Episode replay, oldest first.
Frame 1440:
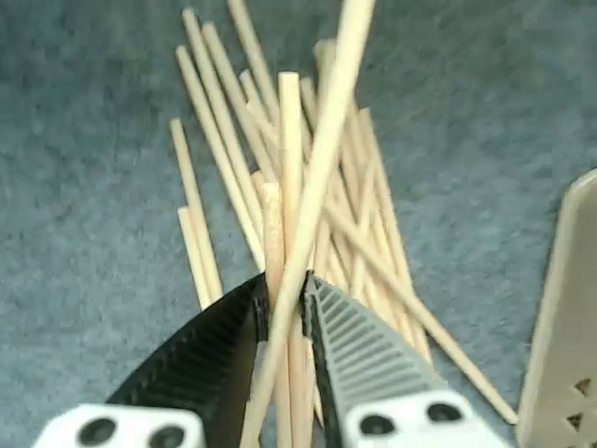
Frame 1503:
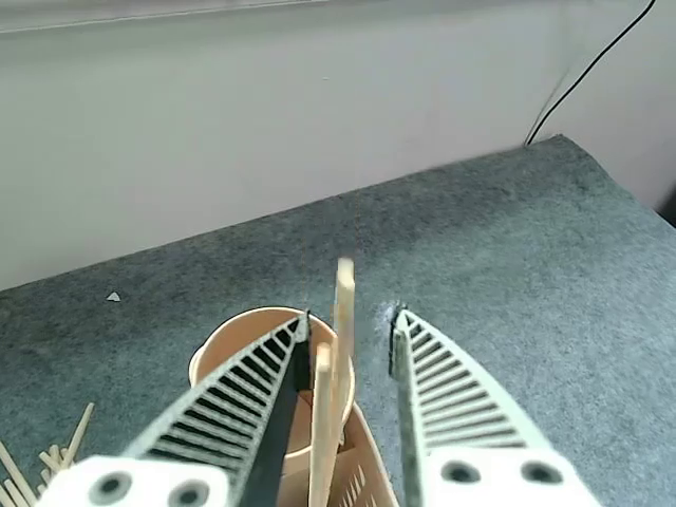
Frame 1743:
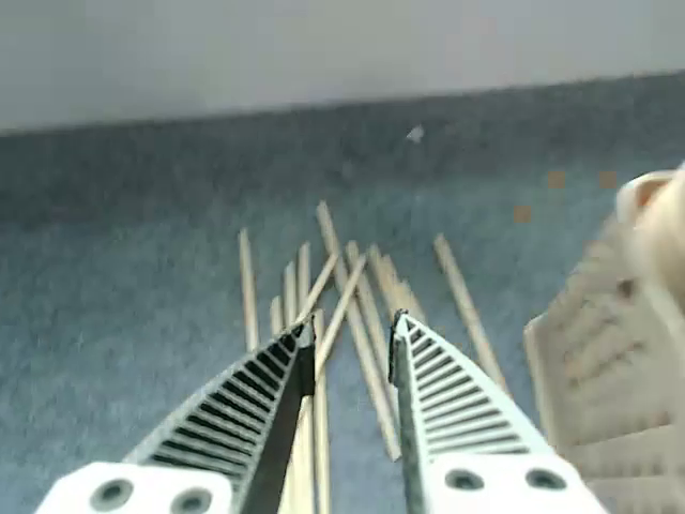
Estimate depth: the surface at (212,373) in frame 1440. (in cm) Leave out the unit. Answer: 9.0
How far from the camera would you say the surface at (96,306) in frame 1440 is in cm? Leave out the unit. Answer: 19.9
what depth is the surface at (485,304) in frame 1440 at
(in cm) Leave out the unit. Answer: 19.5
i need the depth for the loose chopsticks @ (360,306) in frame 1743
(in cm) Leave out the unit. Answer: 31.6
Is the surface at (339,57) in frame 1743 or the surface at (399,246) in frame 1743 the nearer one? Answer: surface at (399,246) in frame 1743
